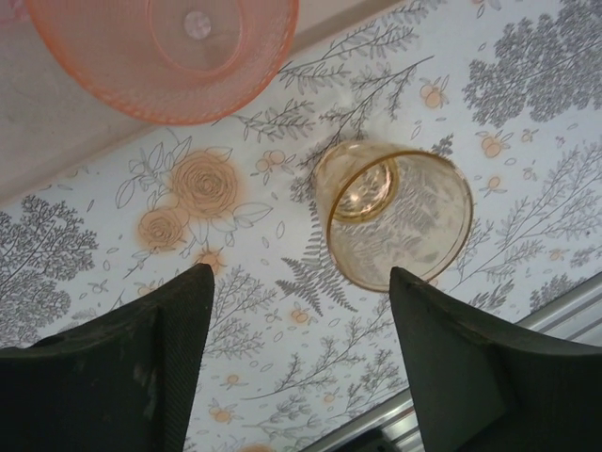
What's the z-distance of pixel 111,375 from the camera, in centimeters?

7.1

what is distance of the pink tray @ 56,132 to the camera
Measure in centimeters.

20.3

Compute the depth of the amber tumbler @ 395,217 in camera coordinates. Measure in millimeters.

262

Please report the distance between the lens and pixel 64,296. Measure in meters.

0.246

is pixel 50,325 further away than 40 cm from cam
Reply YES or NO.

NO.

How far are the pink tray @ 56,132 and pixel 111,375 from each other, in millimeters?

183

